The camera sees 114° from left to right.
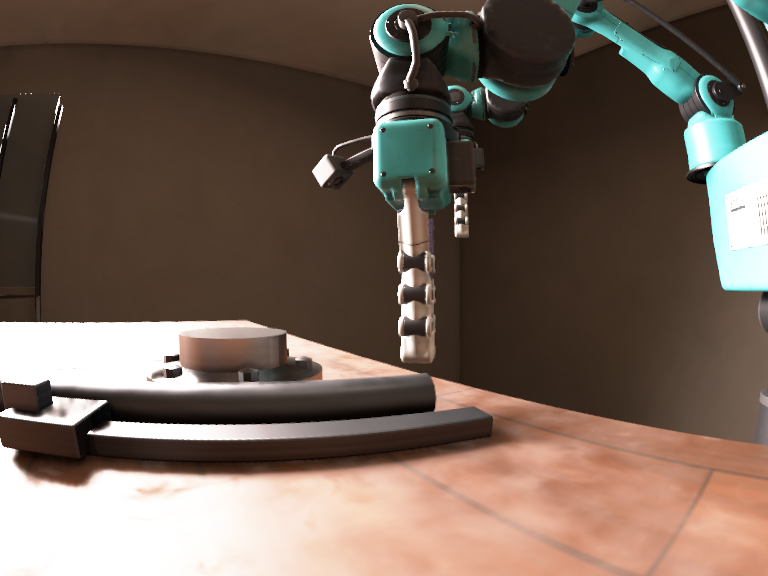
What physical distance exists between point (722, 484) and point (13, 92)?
327.4 cm

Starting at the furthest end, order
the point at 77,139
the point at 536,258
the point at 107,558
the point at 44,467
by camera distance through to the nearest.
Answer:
the point at 536,258, the point at 77,139, the point at 44,467, the point at 107,558

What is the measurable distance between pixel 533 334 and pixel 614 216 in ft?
3.485

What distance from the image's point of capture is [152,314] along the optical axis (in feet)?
6.909

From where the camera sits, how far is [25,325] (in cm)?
73.6

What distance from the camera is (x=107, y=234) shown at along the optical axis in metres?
1.946

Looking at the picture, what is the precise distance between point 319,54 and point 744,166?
273.3 cm

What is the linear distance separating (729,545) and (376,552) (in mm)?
131

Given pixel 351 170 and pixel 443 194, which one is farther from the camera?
pixel 351 170

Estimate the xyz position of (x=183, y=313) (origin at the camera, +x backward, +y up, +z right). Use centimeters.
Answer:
(-221.5, -16.1, -126.7)

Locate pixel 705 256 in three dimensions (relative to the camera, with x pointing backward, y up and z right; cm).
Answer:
(-164.5, 17.8, 181.2)

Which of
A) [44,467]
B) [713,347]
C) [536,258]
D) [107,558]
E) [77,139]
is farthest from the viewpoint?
[536,258]

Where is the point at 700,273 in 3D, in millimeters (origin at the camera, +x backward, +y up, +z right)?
(-1675, 82, 1793)

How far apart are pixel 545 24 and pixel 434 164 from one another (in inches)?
6.42

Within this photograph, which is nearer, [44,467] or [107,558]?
[107,558]

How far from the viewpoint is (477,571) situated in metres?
0.099

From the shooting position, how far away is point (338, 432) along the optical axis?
7.90 inches

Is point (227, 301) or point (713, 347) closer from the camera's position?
point (713, 347)

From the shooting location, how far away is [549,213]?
2.609 metres

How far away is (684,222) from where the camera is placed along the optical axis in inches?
68.89

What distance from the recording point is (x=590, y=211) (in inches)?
91.16

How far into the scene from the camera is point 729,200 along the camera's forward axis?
48.5 cm

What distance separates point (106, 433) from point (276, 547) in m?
0.124
